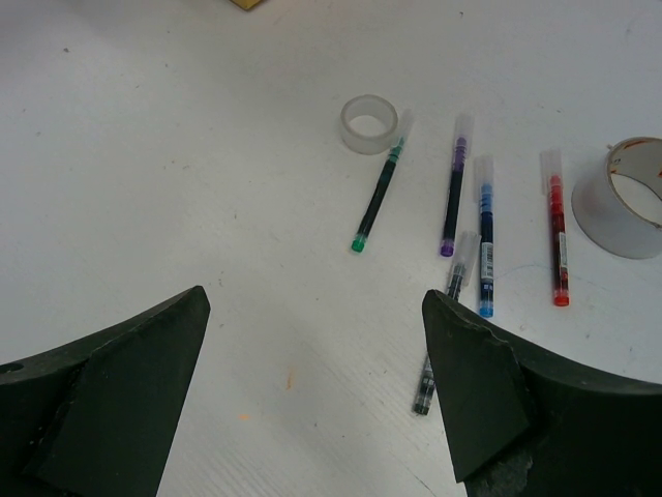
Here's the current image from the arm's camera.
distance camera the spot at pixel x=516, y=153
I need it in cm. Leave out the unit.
35.6
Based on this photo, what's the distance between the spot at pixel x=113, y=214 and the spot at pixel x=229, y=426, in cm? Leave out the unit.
19.3
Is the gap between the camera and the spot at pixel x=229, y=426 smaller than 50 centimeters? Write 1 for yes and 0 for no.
1
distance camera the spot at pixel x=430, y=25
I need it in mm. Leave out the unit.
420
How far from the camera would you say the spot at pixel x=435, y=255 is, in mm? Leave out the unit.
317
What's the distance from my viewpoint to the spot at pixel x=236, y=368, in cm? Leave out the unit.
28.2
